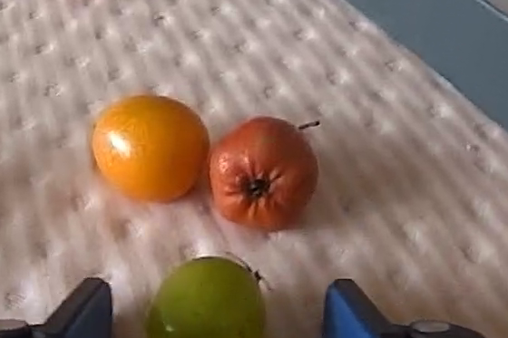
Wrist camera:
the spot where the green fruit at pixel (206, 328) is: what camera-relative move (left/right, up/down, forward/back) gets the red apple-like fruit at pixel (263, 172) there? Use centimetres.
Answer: left by 1.5; down by 3.3; back by 3.4
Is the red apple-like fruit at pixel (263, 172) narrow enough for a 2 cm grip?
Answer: no
